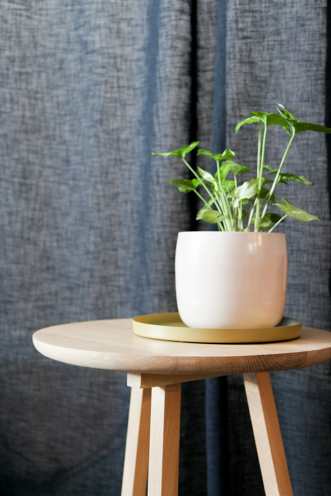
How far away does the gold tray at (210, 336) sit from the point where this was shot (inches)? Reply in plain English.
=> Relative to the camera, the gold tray at (210, 336) sits at a depth of 33.9 in.
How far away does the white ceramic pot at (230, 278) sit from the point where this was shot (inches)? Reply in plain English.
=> Relative to the camera, the white ceramic pot at (230, 278) sits at a depth of 34.7 in.
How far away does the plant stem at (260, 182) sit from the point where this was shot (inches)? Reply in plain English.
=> Relative to the camera, the plant stem at (260, 182) sits at a depth of 36.2 in.
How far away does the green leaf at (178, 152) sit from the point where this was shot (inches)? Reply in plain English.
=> Relative to the camera, the green leaf at (178, 152) sits at a depth of 38.2 in.
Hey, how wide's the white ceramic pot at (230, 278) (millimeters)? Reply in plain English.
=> The white ceramic pot at (230, 278) is approximately 135 mm in width.
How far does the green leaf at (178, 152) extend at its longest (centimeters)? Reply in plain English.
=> The object referred to as the green leaf at (178, 152) is roughly 6.8 cm long.
